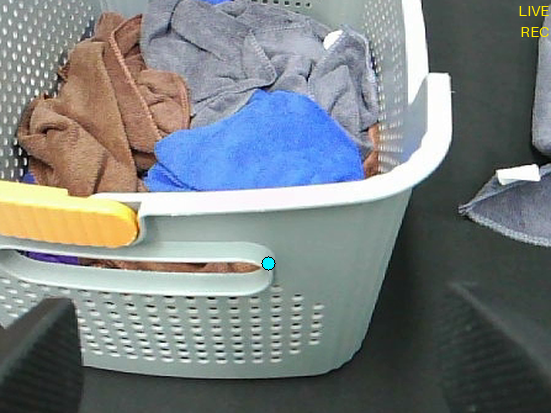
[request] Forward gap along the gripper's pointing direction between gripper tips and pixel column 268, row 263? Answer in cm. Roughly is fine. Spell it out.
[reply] twelve centimetres
